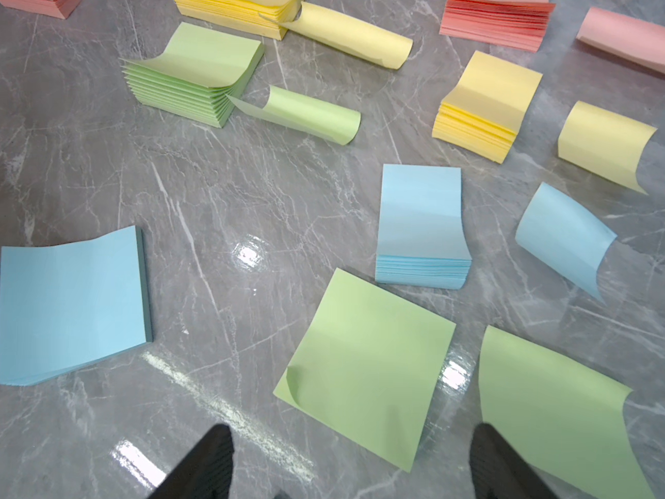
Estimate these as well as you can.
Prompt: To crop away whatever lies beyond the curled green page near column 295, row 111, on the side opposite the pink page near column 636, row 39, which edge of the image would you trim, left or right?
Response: left

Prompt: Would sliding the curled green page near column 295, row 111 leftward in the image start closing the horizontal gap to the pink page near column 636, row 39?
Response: no

